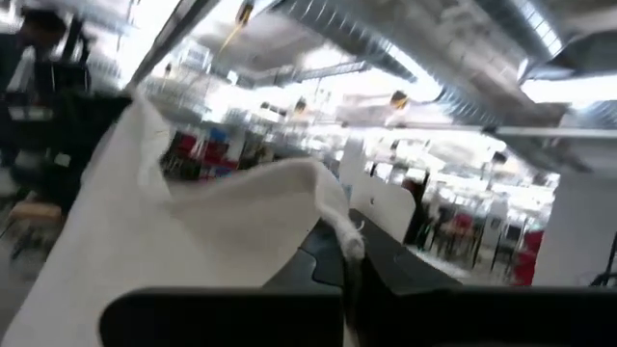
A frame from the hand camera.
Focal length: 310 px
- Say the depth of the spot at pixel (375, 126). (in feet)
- Approximately 16 feet.
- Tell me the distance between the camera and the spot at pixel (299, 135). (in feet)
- Approximately 17 feet.
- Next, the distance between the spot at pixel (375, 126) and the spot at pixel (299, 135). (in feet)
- Approximately 4 feet.
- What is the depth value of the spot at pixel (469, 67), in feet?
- Approximately 11 feet.
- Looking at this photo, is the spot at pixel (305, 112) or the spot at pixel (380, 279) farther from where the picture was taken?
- The spot at pixel (305, 112).
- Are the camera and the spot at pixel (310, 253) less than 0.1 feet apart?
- No.
